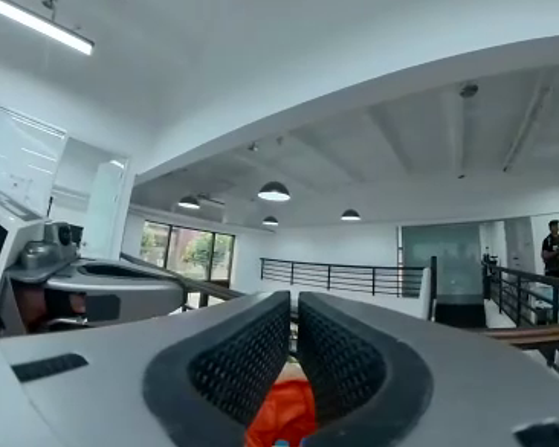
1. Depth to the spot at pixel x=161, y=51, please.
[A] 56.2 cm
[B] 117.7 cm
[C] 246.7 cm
[C] 246.7 cm
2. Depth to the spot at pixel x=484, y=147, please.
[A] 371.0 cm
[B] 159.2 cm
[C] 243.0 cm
[A] 371.0 cm
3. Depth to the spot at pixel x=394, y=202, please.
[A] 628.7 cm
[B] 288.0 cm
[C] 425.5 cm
[A] 628.7 cm
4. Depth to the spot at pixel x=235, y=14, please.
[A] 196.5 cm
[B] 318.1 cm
[A] 196.5 cm
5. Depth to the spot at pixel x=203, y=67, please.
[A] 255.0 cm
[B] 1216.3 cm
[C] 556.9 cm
[A] 255.0 cm
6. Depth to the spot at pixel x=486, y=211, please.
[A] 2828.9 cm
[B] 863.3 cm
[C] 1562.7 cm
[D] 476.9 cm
[D] 476.9 cm
